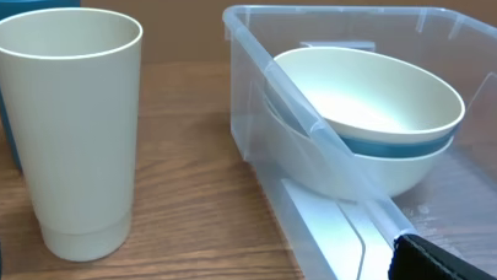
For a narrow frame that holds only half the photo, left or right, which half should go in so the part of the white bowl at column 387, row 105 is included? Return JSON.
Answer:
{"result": "right"}
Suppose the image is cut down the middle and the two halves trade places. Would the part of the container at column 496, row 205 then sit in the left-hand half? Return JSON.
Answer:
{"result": "yes"}
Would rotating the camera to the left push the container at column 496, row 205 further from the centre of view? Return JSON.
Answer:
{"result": "yes"}
